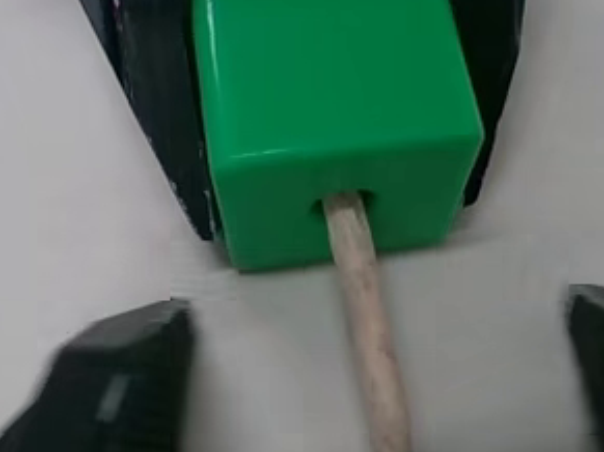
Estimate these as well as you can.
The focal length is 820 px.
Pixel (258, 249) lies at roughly 9.8 centimetres from the camera.
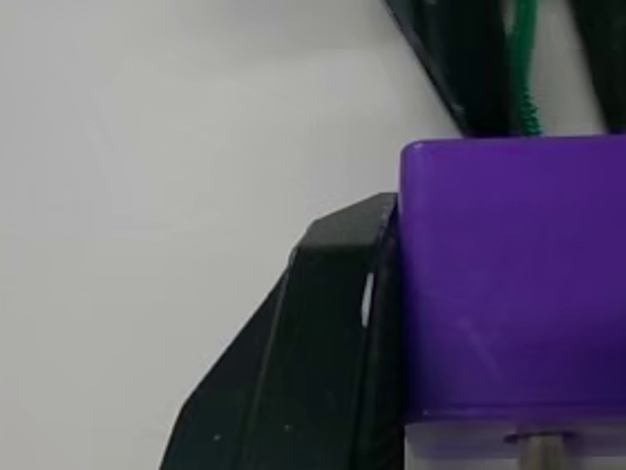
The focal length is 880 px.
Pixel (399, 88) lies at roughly 11.6 centimetres from the camera.
